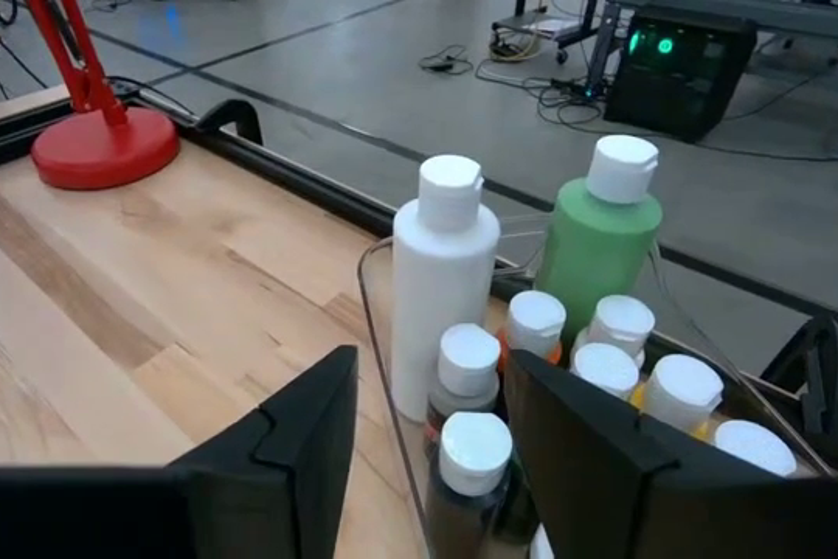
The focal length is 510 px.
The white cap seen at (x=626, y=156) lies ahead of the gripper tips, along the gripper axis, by 134 millimeters.
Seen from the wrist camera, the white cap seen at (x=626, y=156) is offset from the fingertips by 95 millimeters to the right.
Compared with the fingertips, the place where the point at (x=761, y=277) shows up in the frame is higher.
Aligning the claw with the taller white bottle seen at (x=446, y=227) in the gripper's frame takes 15 millimeters to the right and 1 millimeter up.
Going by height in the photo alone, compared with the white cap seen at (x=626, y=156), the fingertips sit lower.
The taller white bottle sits 220 millimeters from the camera.
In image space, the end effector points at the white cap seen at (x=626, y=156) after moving up.
